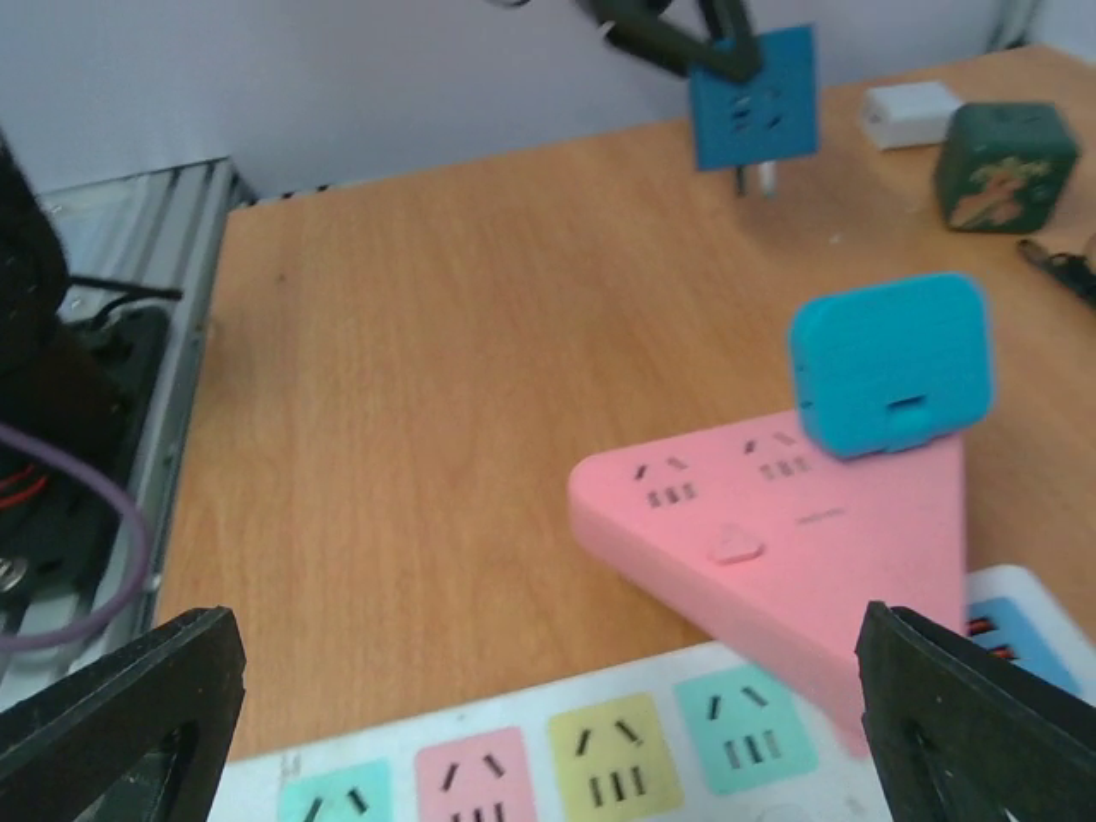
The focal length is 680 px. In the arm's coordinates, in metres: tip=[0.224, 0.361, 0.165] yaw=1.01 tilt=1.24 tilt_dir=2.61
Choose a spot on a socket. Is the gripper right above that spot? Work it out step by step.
Socket: at (610, 752)
Going straight down, the gripper lands: below the picture
Gap right in the picture: about 0.009 m
Gap up in the picture: about 0.026 m
Picture right, in the arm's axes = (cos(yaw), sin(yaw)) = (cos(1.01), sin(1.01)) = (0.532, 0.847)
Picture up, in the arm's axes = (-sin(yaw), cos(yaw)) = (-0.847, 0.532)
Move = gap right * picture right + gap up * picture up = 0.009 * (0.532, 0.847) + 0.026 * (-0.847, 0.532) = (-0.017, 0.021) m
Goal = tip + move = (0.224, 0.361) + (-0.017, 0.021) = (0.207, 0.382) m
Length of the move = sqrt((-0.017)^2 + 0.021^2) = 0.027 m
Lined up (within 0.02 m)? 0.027 >= 0.02, so no
